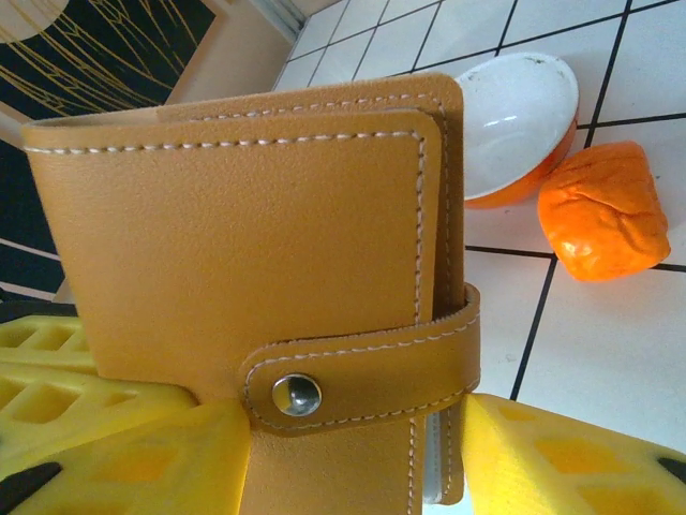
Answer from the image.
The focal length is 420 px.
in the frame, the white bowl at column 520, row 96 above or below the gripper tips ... Above
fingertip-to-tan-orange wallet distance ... 4.7cm
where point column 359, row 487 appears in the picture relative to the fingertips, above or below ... Below
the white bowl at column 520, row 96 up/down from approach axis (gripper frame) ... Up by 4.5cm
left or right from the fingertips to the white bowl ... Right
